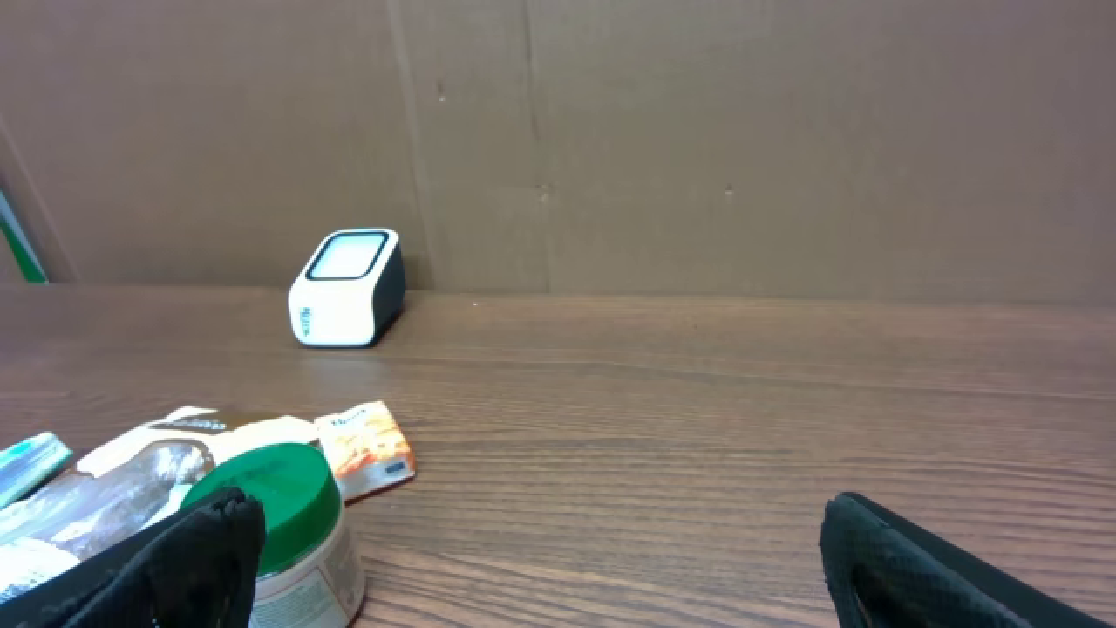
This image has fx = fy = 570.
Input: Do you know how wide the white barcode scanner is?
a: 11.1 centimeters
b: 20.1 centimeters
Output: a
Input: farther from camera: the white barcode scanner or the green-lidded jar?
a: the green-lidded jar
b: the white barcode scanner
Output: b
